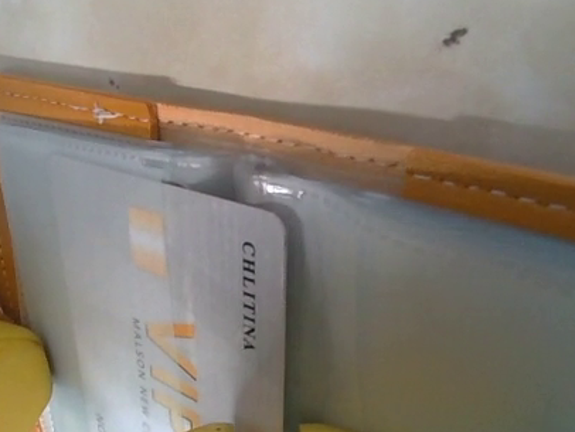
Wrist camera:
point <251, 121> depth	3.2 inches
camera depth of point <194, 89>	3.5 inches
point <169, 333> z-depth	3.7 inches
